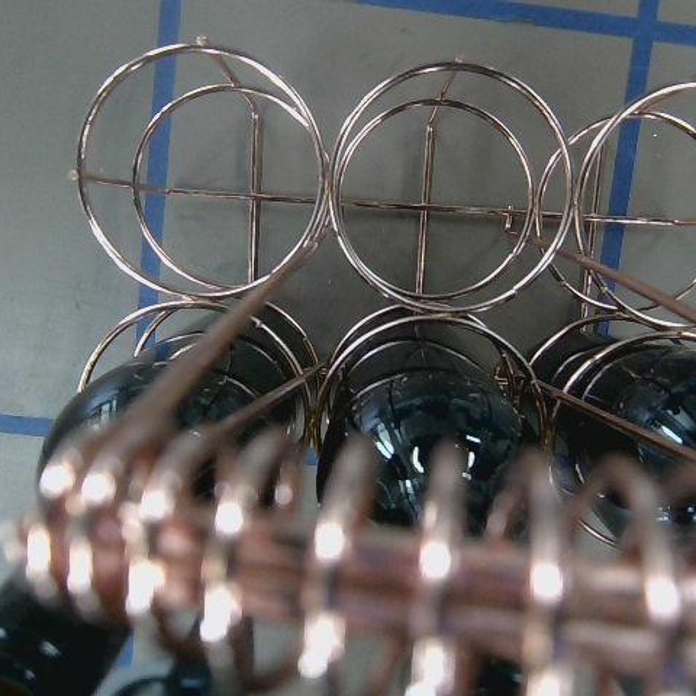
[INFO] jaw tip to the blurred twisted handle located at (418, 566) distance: 2.6 inches.
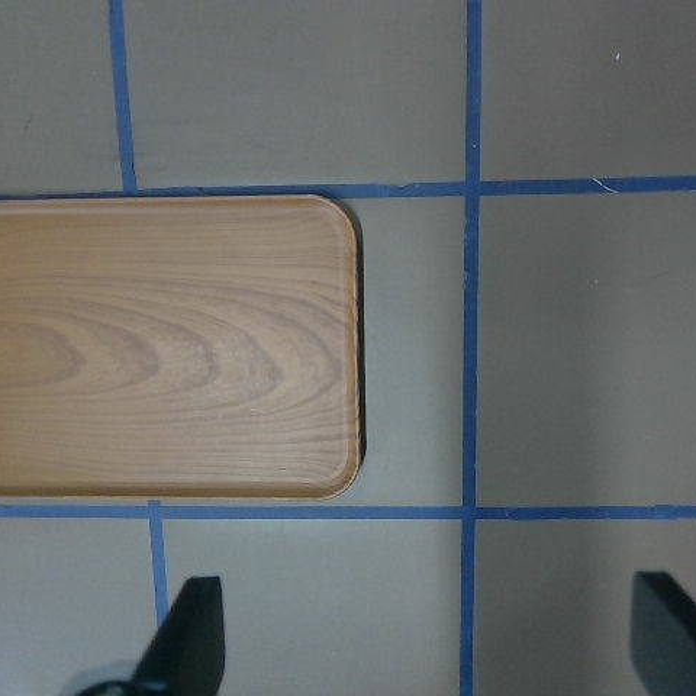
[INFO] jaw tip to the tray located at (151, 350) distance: 15.3 inches.
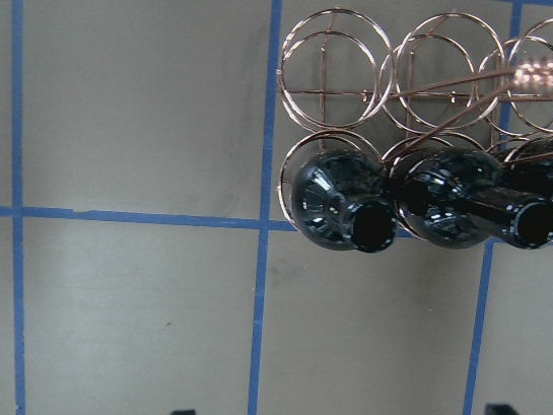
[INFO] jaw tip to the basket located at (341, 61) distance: 15.2 inches.
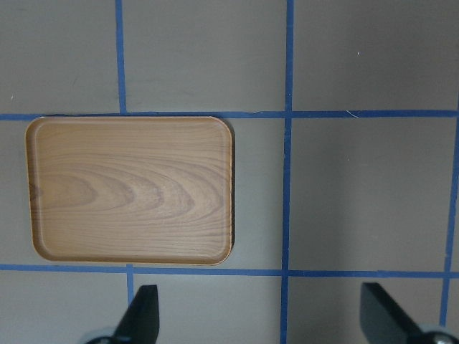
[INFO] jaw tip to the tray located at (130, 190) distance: 15.3 inches.
